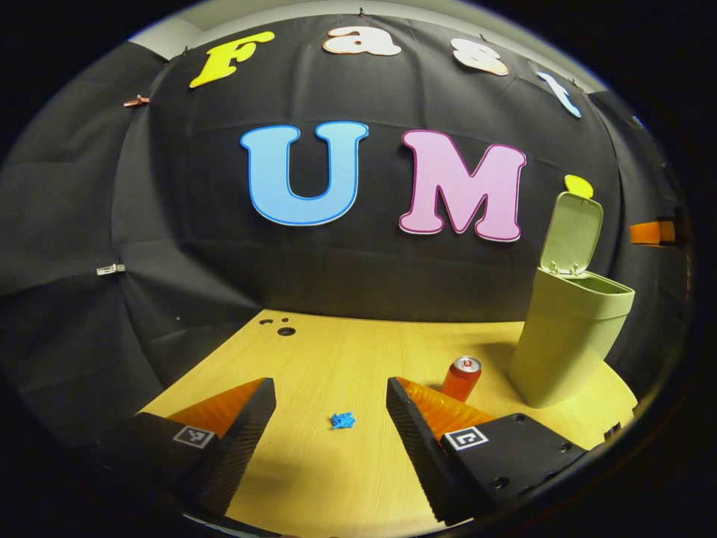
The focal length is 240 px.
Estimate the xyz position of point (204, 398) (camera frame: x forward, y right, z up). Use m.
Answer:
(0.332, -0.295, -0.292)

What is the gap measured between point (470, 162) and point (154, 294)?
1.029 metres

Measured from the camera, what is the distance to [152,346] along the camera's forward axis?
0.517 metres

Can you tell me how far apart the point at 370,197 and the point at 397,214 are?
8.8 cm

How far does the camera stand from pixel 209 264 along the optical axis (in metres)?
0.671

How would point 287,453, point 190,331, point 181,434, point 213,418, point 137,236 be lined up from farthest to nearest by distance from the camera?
point 190,331
point 137,236
point 287,453
point 213,418
point 181,434

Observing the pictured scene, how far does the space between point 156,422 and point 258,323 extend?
0.685 m

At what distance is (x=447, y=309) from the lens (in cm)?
72.1

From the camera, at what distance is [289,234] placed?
638 millimetres

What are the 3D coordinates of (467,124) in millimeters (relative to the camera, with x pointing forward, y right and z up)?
(506, 322, 458)

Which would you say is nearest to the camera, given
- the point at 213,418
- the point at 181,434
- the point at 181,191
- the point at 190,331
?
the point at 181,434

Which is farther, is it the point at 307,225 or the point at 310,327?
the point at 310,327

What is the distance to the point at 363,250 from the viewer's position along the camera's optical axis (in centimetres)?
65.5

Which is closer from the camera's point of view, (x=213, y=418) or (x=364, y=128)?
(x=213, y=418)

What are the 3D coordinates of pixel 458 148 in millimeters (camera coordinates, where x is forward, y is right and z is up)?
(534, 281, 368)

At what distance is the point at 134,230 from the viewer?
46.7 centimetres

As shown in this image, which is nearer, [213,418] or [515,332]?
[213,418]

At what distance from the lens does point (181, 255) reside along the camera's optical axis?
62.0 centimetres

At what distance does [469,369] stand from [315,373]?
1.071ft

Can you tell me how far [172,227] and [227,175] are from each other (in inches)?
10.77

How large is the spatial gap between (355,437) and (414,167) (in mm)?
686

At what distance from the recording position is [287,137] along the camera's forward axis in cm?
52.7

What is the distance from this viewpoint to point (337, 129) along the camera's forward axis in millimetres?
528
